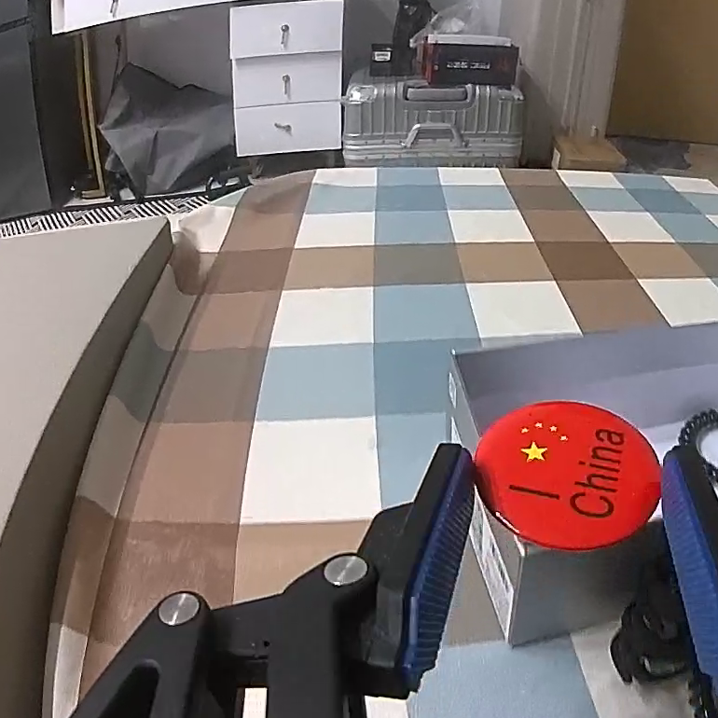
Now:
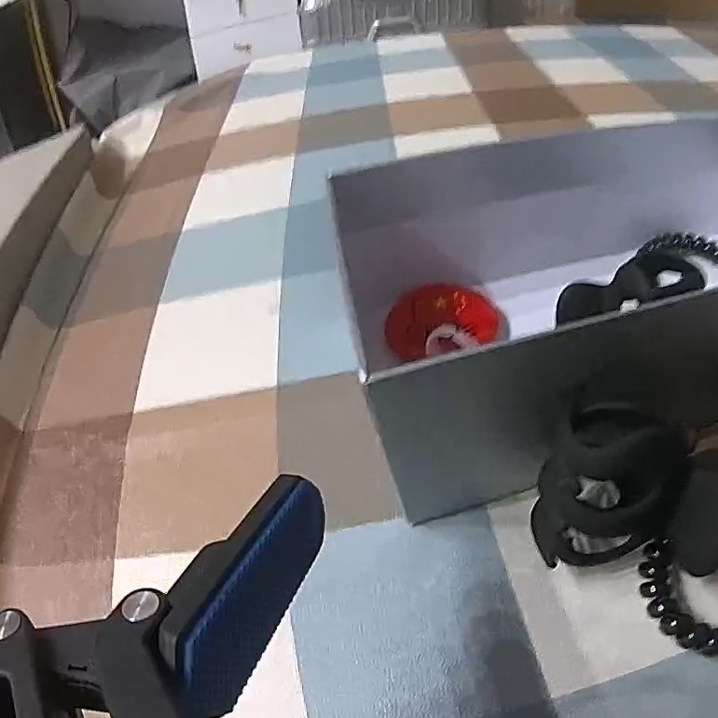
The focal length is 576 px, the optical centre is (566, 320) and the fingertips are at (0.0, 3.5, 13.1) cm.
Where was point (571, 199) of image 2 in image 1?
[639, 380]
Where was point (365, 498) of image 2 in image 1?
[469, 624]
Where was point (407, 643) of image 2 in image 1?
out of view
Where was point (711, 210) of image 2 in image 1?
out of view
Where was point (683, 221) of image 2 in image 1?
out of view
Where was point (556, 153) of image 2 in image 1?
[633, 344]
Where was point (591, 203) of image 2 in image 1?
[654, 383]
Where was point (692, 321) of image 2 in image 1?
out of view
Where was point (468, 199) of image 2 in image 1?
[561, 378]
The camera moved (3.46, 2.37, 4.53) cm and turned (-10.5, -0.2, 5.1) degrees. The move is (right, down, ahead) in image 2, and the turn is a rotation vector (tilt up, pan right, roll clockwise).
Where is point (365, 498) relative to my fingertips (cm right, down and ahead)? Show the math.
In image 1: (469, 624)
Lens distortion: large, but it has little effect on this depth
Corrected for the turn = (469, 624) rotated by (10.5, 0.2, -5.1) degrees = (499, 506)
Shift in x = 499 - 365 = 134 px
Pixels from centre = 499 - 566 = -67 px
Depth = (focal length * move right - pixels from centre * move ahead) / shift = (576 * 3.46 - (-67) * 4.53) / 134 = (1992.96 - (-303.51)) / 134 = 2296.47 / 134 = 17.1 cm
Right of the camera: about -6.4 cm
Down from the camera: about 5.7 cm
From the fingertips = (right, down, depth) - fingertips = (-6.4, 5.7, 17.1) - (0.0, 3.5, 13.1) = (-6.4, 2.2, 4.0) cm
Would the fingertips close on that exact spot? no
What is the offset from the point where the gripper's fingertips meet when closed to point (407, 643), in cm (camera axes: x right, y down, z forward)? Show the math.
In image 1: out of view, so can't triangulate
Depth by eye: about 13.1 cm
Right of the camera: about -4.2 cm
Down from the camera: about 8.6 cm
From the fingertips = (right, down, depth) - fingertips = (-4.2, 8.6, 13.1) - (0.0, 3.5, 13.1) = (-4.2, 5.1, 0.0) cm
Would the fingertips close on that exact spot? no
